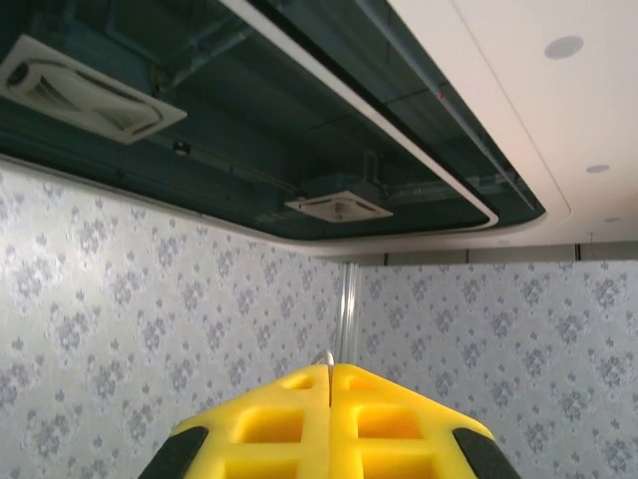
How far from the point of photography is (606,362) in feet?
2.14

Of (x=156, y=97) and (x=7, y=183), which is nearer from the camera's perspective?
(x=7, y=183)

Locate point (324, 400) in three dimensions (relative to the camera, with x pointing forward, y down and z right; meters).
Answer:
(0.072, 0.030, 0.000)

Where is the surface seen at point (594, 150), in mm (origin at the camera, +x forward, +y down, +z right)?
(2439, -566, 1707)

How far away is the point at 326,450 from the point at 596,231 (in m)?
4.92

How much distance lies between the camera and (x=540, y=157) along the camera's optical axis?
2.57 meters

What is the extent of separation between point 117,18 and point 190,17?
40.5 centimetres

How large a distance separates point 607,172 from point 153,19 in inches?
120.48

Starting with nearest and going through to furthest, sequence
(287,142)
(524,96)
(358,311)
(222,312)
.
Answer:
1. (222,312)
2. (358,311)
3. (524,96)
4. (287,142)

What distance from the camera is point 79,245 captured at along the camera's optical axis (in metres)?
0.53

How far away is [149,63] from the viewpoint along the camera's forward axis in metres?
2.38

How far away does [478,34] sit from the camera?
5.126 feet

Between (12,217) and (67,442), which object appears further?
(67,442)

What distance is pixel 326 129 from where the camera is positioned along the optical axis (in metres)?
3.42

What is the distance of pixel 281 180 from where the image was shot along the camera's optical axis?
12.149 feet

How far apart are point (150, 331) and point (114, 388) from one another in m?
0.09

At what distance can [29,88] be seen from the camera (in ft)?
7.59
